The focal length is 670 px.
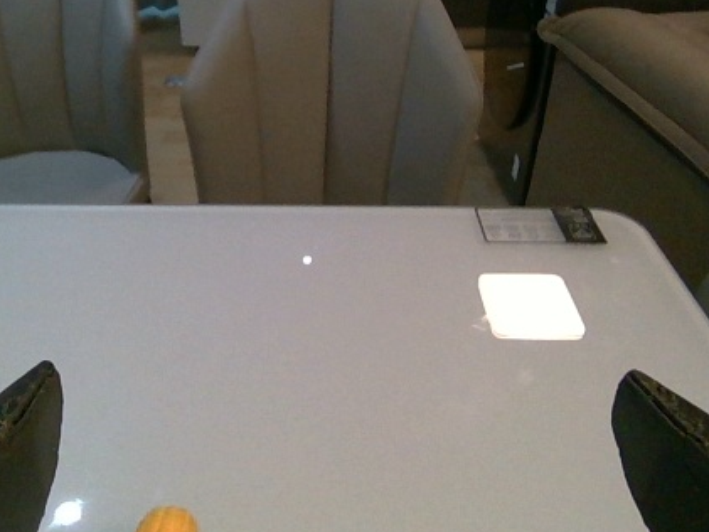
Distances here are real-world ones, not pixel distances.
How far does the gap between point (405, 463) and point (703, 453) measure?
0.460 meters

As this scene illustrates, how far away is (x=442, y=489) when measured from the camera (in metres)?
0.512

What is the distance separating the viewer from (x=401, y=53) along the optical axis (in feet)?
3.352

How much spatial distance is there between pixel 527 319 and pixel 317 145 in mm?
503

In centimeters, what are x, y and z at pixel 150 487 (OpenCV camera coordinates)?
(-14.8, 16.1, 47.9)

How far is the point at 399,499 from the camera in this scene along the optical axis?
0.500m

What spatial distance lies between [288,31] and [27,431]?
99.8 centimetres

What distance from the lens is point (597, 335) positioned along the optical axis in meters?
0.675

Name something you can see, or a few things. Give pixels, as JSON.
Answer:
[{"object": "sofa", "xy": [686, 115]}]

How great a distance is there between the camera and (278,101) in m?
1.024

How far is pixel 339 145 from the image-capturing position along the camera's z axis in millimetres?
1068

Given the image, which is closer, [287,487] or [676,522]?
[676,522]

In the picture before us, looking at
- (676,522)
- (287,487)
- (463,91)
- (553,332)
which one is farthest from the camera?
(463,91)

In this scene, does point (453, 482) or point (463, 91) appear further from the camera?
point (463, 91)

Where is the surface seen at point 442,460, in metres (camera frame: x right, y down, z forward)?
(0.066, 0.150, 0.535)

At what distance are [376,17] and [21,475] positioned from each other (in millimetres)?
1019

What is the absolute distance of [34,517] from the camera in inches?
3.44

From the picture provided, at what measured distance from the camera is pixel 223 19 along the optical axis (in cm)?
98.3
